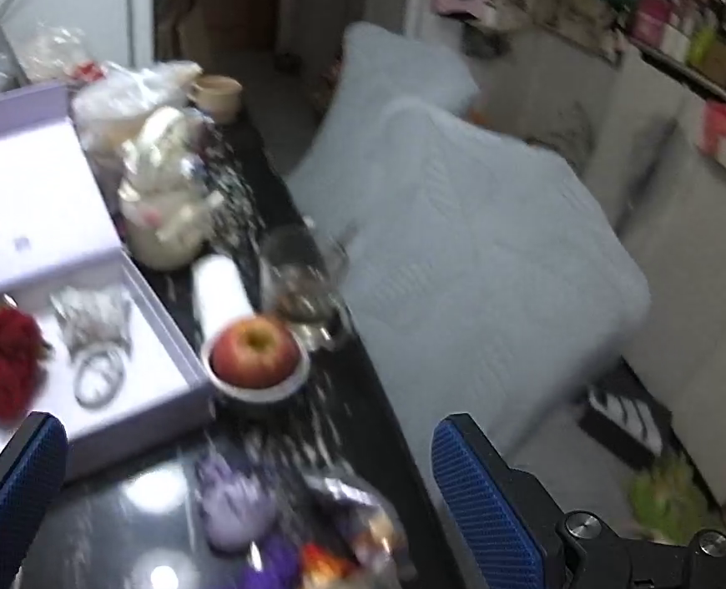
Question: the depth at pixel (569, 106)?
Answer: ~82.9 in

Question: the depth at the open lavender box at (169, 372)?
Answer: ~19.6 in

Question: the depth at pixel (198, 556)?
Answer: ~14.5 in

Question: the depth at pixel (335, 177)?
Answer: ~42.3 in

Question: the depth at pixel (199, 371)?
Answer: ~17.8 in

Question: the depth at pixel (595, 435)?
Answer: ~57.7 in

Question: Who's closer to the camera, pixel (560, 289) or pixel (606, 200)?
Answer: Pixel (560, 289)

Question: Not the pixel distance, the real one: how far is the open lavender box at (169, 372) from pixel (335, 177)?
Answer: ~26.8 in

